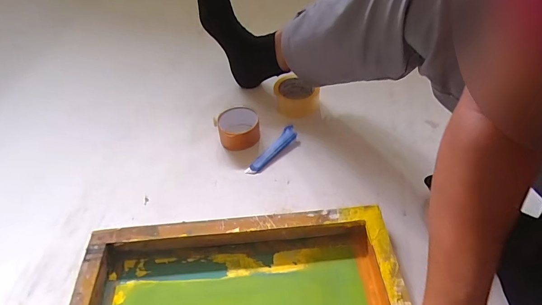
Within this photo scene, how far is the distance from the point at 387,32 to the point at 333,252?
0.345m

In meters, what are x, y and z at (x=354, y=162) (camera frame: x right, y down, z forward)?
(0.162, 0.020, 0.682)

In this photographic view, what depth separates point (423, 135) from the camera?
71.2 cm

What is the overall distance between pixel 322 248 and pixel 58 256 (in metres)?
0.418

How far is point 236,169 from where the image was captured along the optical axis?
667mm

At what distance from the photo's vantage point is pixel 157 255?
55.3 cm

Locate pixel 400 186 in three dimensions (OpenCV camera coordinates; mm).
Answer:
(231, 61, 628)

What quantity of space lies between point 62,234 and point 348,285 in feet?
1.544

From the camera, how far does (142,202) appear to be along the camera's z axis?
0.616 m

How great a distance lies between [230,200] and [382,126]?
0.357 meters

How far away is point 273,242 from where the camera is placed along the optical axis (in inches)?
22.01

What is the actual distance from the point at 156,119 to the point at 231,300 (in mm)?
426

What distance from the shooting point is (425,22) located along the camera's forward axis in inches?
18.66

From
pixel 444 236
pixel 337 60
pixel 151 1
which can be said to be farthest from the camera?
pixel 151 1

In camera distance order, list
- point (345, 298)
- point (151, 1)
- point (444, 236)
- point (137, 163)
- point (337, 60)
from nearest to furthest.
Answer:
1. point (444, 236)
2. point (345, 298)
3. point (337, 60)
4. point (137, 163)
5. point (151, 1)

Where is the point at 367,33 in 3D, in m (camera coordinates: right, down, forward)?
(0.150, -0.184, 0.544)

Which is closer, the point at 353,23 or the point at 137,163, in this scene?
the point at 353,23

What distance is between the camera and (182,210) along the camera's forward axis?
23.84 inches

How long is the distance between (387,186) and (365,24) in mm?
283

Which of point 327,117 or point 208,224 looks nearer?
point 208,224

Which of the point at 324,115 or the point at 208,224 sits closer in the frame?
the point at 208,224

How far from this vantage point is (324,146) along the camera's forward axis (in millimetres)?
708

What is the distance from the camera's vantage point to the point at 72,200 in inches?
24.52
